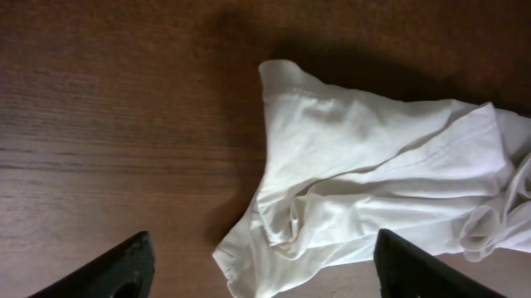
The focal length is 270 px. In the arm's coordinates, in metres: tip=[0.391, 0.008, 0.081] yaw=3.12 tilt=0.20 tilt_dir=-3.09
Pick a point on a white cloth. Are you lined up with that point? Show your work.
White cloth: pixel (382, 162)
Going straight down, the gripper lands at: (237, 142)
Error right in the image: about 0.090 m
Error up in the image: about -0.010 m
Image right, in the arm's axes = (cos(yaw), sin(yaw)) = (cos(3.12), sin(3.12)) = (-1.000, 0.022)
Image up, in the arm's axes = (-sin(yaw), cos(yaw)) = (-0.022, -1.000)
Move = error right * image right + error up * image up = 0.090 * (-1.000, 0.022) + (-0.010) * (-0.022, -1.000) = (-0.090, 0.012) m
Target = tip + move = (0.391, 0.008) + (-0.090, 0.012) = (0.301, 0.020) m
Length of the move = sqrt((-0.090)^2 + 0.012^2) = 0.091 m
Lined up (within 0.02 m)? 0.091 >= 0.02, so no
